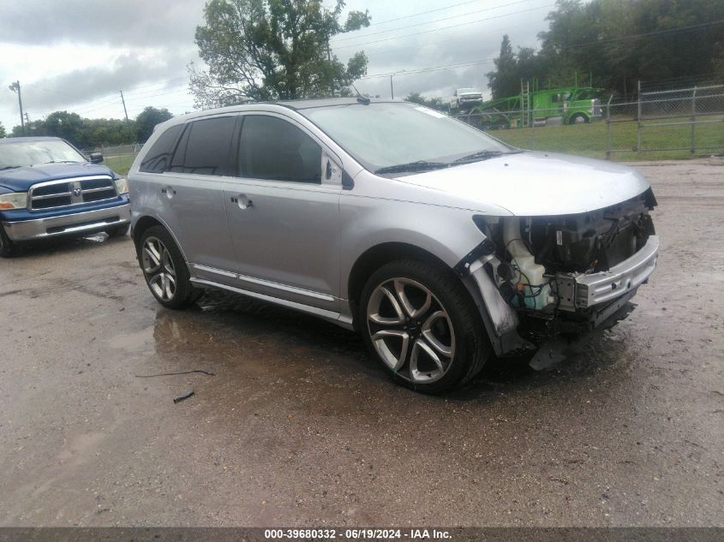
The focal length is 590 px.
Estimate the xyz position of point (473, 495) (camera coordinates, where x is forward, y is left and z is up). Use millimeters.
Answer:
(2680, -507, -1021)

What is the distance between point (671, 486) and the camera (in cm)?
261

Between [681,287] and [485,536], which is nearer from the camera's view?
[485,536]

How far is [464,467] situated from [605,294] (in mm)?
1201

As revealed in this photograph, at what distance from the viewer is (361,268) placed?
3768 millimetres

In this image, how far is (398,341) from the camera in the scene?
3791mm

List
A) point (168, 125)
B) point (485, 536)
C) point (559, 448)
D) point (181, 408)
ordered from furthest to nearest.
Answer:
point (168, 125)
point (181, 408)
point (559, 448)
point (485, 536)

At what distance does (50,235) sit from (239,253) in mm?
6128

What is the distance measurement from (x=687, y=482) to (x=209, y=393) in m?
2.80

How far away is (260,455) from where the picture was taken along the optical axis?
313 centimetres

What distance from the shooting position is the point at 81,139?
7631cm

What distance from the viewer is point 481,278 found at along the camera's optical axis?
320 cm

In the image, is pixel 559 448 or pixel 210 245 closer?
pixel 559 448

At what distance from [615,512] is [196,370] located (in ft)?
9.76

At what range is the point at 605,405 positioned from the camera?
11.0ft

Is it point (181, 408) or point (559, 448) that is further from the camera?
point (181, 408)

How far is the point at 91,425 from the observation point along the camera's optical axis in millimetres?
3635

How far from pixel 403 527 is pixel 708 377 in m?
2.22

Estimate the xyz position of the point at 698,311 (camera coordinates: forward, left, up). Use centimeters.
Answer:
(461, -264, -32)

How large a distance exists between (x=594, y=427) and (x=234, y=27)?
124ft

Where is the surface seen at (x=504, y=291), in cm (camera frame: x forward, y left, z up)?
(323, -78, -11)

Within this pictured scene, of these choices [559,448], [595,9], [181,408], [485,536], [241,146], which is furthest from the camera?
[595,9]

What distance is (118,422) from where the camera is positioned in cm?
365
